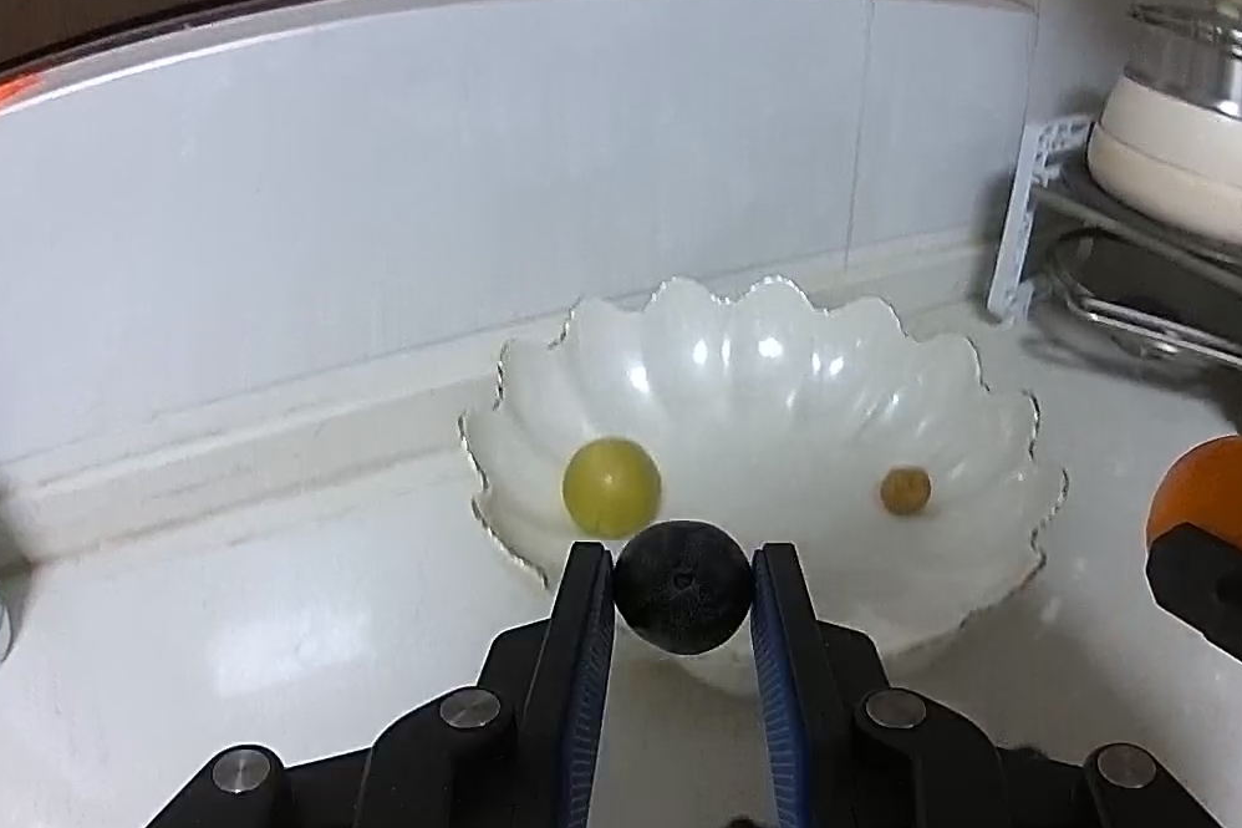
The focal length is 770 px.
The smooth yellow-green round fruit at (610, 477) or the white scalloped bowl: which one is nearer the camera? The smooth yellow-green round fruit.
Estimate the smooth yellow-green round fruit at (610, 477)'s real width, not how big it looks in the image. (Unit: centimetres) 4.7 cm.
